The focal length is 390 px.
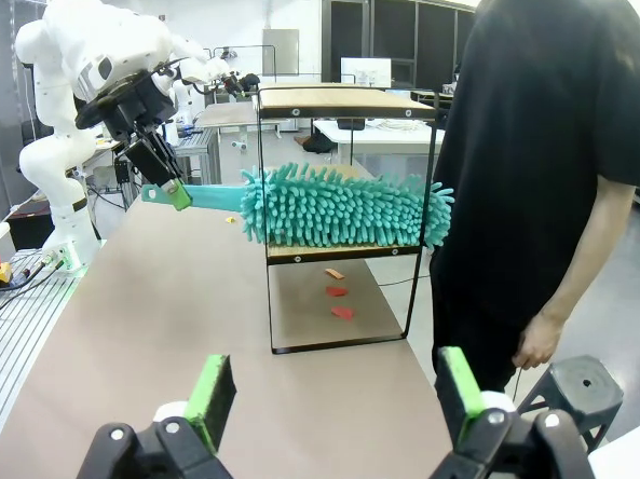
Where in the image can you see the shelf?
[346,168]

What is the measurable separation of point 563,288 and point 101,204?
2912 millimetres

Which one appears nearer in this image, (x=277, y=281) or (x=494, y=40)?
(x=494, y=40)

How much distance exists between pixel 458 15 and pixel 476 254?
855.6 cm

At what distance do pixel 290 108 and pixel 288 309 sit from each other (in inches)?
13.62

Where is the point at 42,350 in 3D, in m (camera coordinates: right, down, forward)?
(-0.473, 0.189, 0.538)

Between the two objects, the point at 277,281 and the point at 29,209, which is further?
the point at 29,209

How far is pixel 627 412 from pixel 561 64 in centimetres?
167.5

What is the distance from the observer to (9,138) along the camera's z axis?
137.77 inches

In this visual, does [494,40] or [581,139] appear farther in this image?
[494,40]

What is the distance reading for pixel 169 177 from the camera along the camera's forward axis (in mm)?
430

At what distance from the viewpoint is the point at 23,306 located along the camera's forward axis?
0.86 meters

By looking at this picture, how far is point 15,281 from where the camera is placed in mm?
939

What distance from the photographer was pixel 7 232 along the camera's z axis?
1.09m

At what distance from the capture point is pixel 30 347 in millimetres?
752

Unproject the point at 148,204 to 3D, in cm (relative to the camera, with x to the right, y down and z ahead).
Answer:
(-54.0, -11.2, 115.9)

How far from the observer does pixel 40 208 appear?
2.18 m

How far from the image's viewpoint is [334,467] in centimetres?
36.7
